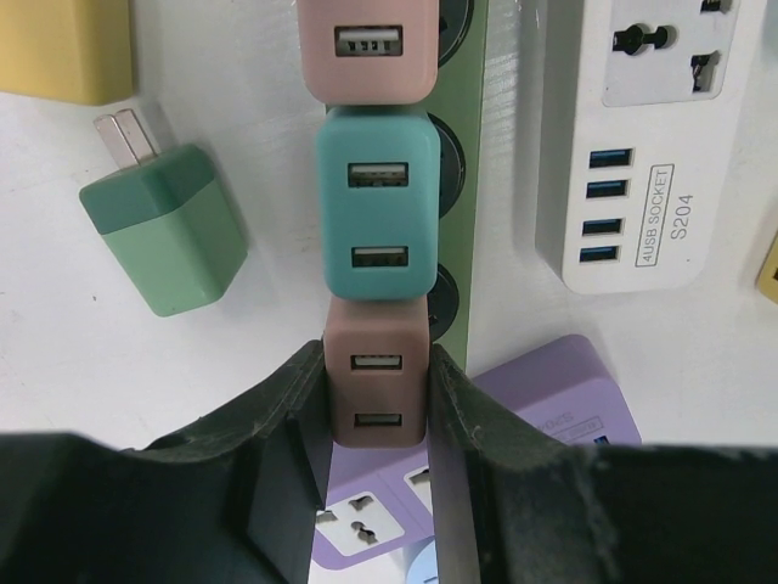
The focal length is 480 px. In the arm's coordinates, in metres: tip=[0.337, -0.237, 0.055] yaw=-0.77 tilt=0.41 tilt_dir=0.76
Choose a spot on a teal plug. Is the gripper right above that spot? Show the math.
Teal plug: pixel (161, 213)
Where the gripper would land: (379, 348)
Offset right in the image: about -0.062 m
Offset up in the image: about 0.042 m
Image right, in the arm's axes = (cos(yaw), sin(yaw)) = (cos(-0.77), sin(-0.77)) = (0.718, -0.696)
Image up, in the arm's axes = (-sin(yaw), cos(yaw)) = (0.696, 0.718)
Move = offset right * image right + offset up * image up = -0.062 * (0.718, -0.696) + 0.042 * (0.696, 0.718) = (-0.015, 0.073) m
Goal = tip + move = (0.337, -0.237) + (-0.015, 0.073) = (0.322, -0.164) m
Length of the move = sqrt((-0.015)^2 + 0.073^2) = 0.075 m
Lined up (within 0.02 m)? 0.075 >= 0.02, so no
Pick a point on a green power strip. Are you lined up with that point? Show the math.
Green power strip: pixel (455, 102)
Where the gripper would land: (379, 348)
Offset right in the image: about 0.022 m
Offset up in the image: about 0.070 m
Image right, in the arm's axes = (cos(yaw), sin(yaw)) = (cos(-0.77), sin(-0.77)) = (0.718, -0.696)
Image up, in the arm's axes = (-sin(yaw), cos(yaw)) = (0.696, 0.718)
Move = offset right * image right + offset up * image up = 0.022 * (0.718, -0.696) + 0.070 * (0.696, 0.718) = (0.065, 0.035) m
Goal = tip + move = (0.337, -0.237) + (0.065, 0.035) = (0.402, -0.202) m
Length of the move = sqrt(0.065^2 + 0.035^2) = 0.074 m
Lined up (within 0.02 m)? 0.074 >= 0.02, so no
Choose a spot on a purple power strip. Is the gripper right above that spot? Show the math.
Purple power strip: pixel (561, 388)
Where the gripper would land: (379, 348)
Offset right in the image: about 0.069 m
Offset up in the image: about -0.032 m
Image right, in the arm's axes = (cos(yaw), sin(yaw)) = (cos(-0.77), sin(-0.77)) = (0.718, -0.696)
Image up, in the arm's axes = (-sin(yaw), cos(yaw)) = (0.696, 0.718)
Move = offset right * image right + offset up * image up = 0.069 * (0.718, -0.696) + (-0.032) * (0.696, 0.718) = (0.027, -0.071) m
Goal = tip + move = (0.337, -0.237) + (0.027, -0.071) = (0.364, -0.308) m
Length of the move = sqrt(0.027^2 + (-0.071)^2) = 0.076 m
Lined up (within 0.02 m)? 0.076 >= 0.02, so no
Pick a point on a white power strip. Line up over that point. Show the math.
White power strip: pixel (647, 76)
Where the gripper would land: (379, 348)
Offset right in the image: about 0.075 m
Offset up in the image: about 0.077 m
Image right, in the arm's axes = (cos(yaw), sin(yaw)) = (cos(-0.77), sin(-0.77)) = (0.718, -0.696)
Image up, in the arm's axes = (-sin(yaw), cos(yaw)) = (0.696, 0.718)
Move = offset right * image right + offset up * image up = 0.075 * (0.718, -0.696) + 0.077 * (0.696, 0.718) = (0.107, 0.003) m
Goal = tip + move = (0.337, -0.237) + (0.107, 0.003) = (0.444, -0.234) m
Length of the move = sqrt(0.107^2 + 0.003^2) = 0.107 m
Lined up before the move (within 0.02 m)? 0.107 >= 0.02, so no
